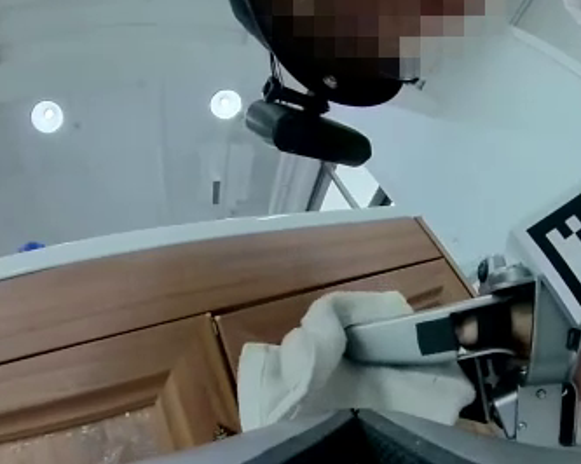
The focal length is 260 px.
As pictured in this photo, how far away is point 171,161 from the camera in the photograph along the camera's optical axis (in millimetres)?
5418

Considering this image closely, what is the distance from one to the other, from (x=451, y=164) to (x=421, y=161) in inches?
17.02

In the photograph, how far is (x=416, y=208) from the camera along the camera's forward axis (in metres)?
3.101

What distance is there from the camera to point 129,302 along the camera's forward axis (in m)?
0.194

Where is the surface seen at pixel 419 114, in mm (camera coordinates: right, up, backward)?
(1487, 1499, -2920)

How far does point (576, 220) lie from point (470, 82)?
3165mm

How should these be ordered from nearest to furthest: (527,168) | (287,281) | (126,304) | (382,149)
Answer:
(126,304) < (287,281) < (527,168) < (382,149)

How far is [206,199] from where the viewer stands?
6.317 metres

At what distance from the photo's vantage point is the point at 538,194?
1733 millimetres

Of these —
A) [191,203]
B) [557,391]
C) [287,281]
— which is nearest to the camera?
[557,391]

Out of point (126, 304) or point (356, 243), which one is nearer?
point (126, 304)

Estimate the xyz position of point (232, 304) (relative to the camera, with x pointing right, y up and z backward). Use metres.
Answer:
(-0.047, -0.056, -0.208)

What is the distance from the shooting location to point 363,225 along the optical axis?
31.2cm

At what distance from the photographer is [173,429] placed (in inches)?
5.50

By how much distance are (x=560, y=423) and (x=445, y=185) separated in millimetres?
3111

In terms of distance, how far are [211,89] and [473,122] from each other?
13.734 ft

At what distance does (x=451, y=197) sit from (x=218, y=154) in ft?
14.925

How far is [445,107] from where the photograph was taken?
101.60 inches

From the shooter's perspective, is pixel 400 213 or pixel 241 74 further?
pixel 241 74

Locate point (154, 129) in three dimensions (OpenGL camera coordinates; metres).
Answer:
(-2.538, 1.921, -4.844)

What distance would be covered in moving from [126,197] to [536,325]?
662.0cm

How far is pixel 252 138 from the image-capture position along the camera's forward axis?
5.491 metres

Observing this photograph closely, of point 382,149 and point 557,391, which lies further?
point 382,149
